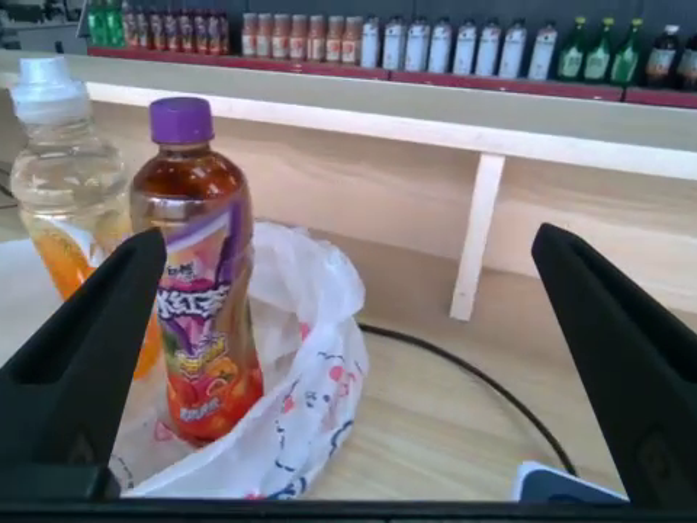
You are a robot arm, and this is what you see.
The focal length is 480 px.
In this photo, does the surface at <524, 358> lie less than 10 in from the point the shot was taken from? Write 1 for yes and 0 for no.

0

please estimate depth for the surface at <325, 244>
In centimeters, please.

38.0 cm

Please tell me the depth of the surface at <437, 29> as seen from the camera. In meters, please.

1.714 m

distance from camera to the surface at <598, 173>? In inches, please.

17.3 in

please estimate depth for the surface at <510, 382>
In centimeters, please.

38.5 cm

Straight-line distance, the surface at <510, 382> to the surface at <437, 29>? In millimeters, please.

1627 mm

